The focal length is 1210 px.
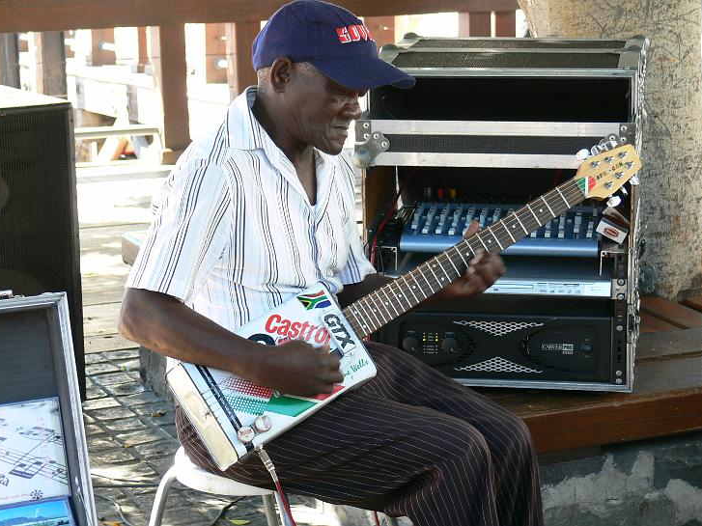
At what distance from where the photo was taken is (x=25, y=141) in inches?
138

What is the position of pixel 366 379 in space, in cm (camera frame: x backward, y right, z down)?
(-245, 3, 24)

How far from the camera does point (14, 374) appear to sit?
2311mm

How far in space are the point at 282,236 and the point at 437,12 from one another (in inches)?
200

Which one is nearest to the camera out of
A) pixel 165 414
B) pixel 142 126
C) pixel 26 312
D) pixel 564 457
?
pixel 26 312

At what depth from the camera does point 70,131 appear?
3616mm

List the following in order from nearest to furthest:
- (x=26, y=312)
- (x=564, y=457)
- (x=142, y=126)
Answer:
(x=26, y=312), (x=564, y=457), (x=142, y=126)

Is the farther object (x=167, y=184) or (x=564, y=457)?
(x=564, y=457)

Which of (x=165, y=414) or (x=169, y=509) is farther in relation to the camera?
(x=165, y=414)

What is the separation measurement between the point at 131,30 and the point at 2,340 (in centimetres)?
714

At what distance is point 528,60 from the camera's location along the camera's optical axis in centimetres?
318

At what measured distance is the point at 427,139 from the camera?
3085 millimetres

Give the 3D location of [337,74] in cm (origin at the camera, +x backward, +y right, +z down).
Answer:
(-240, -3, -37)

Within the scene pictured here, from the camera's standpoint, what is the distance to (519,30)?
357 inches

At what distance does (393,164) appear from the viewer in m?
3.11

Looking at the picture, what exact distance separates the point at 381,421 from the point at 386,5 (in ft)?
16.2

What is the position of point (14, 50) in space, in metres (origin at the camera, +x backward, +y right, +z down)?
(-8.81, -2.44, -1.54)

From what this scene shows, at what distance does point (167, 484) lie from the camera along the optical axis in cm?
251

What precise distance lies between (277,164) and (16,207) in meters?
1.35

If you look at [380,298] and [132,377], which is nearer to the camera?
[380,298]

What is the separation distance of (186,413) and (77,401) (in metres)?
0.23

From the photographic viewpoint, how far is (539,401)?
3158 millimetres

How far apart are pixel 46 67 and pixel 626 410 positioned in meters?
6.51
